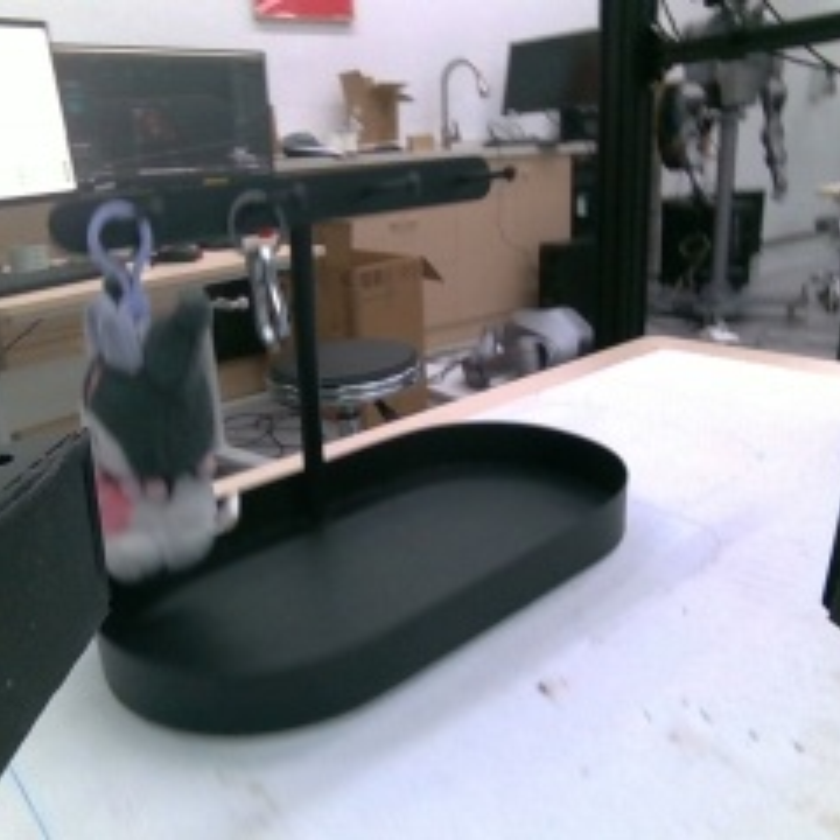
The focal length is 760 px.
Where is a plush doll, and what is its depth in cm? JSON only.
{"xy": [148, 414], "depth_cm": 31.8}
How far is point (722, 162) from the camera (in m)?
3.52
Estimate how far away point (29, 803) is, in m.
0.26
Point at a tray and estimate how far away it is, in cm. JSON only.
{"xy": [390, 551], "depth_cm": 40.5}
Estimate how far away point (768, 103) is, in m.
3.41
